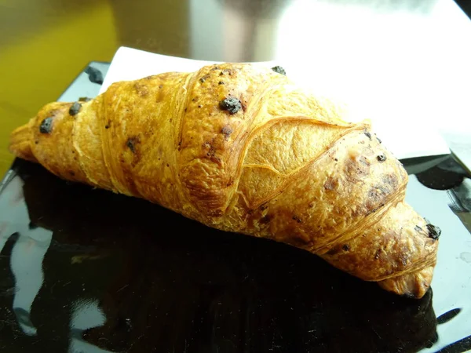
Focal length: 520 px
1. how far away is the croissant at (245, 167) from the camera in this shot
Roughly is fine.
176 mm
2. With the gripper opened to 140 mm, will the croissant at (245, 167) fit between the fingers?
yes
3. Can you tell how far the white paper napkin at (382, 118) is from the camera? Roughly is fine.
245 mm
